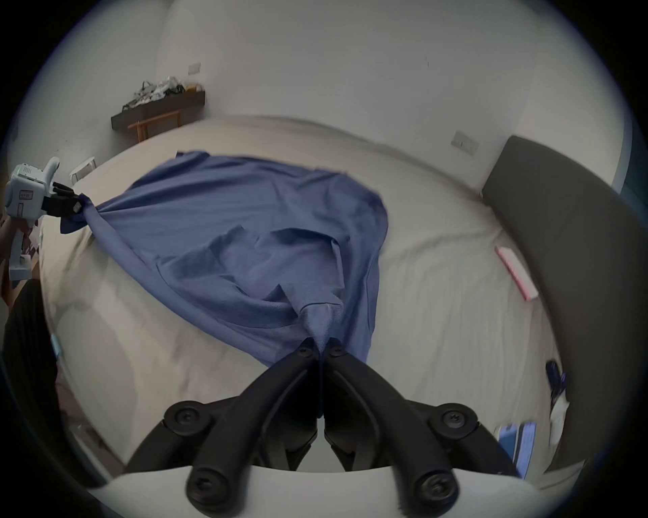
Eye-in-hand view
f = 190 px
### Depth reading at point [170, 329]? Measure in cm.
17.5 centimetres

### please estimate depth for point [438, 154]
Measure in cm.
94.6 centimetres

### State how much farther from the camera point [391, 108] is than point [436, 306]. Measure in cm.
59.1 centimetres

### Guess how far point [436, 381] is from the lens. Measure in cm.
19.0 centimetres

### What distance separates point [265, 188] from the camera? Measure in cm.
37.5 centimetres

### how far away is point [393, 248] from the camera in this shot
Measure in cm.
34.6 centimetres

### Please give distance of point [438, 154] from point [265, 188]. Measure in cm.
114.1 centimetres

